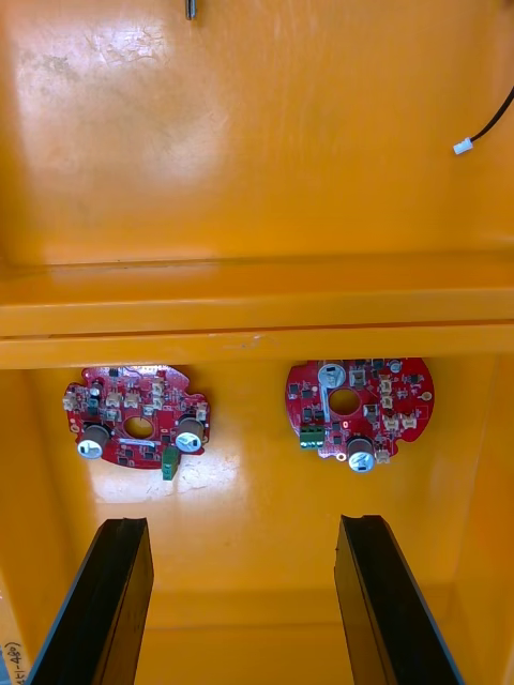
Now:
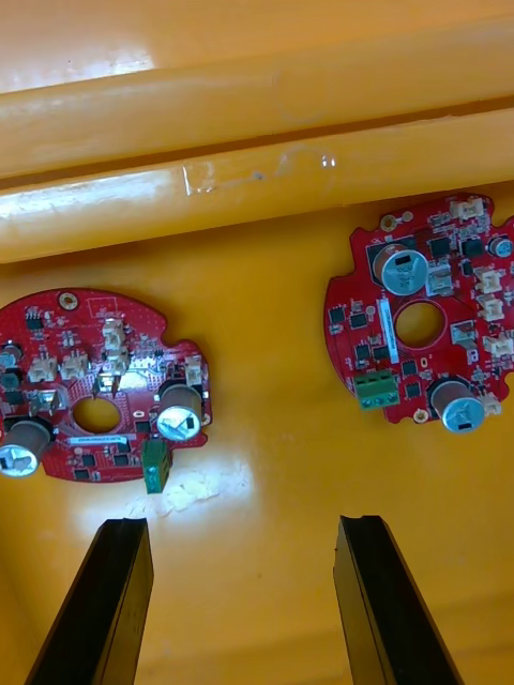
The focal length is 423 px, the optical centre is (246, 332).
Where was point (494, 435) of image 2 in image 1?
[392, 475]
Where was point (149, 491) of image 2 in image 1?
[163, 478]
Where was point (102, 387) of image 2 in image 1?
[145, 412]
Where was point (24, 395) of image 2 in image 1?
[98, 410]
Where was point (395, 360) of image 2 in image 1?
[328, 420]
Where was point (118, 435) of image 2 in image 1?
[150, 441]
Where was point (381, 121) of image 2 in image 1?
[303, 328]
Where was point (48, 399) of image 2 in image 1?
[112, 414]
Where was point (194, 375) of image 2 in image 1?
[201, 414]
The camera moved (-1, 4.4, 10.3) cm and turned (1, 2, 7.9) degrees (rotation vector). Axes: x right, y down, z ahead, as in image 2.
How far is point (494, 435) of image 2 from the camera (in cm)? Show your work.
Match in image 1: (392, 475)
Lens distortion: small
Corrected for the turn = (392, 475) rotated by (-1, -2, -7.9) degrees = (395, 461)
Shift in x = 395 - 494 = -99 px
Pixels from centre = 395 - 246 = 149 px
Depth = (focal length * move right - pixels from centre * move ahead) / shift = (423 * (-1) - 149 * 10.3) / (-99) = (-423 - 1534.7) / (-99) = -1957.7 / (-99) = 19.8 cm
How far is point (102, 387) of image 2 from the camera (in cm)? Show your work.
Match in image 1: (145, 412)
Lens distortion: small
Corrected for the turn = (145, 412) rotated by (-1, -2, -7.9) degrees = (142, 435)
Shift in y = 435 - 387 = 48 px
Pixels from centre = 435 - 332 = 103 px
Depth = (focal length * move down - pixels from centre * move ahead) / shift = (423 * 4.4 - 103 * 10.3) / 48 = (1861.2 - 1060.9) / 48 = 800.3 / 48 = 16.7 cm
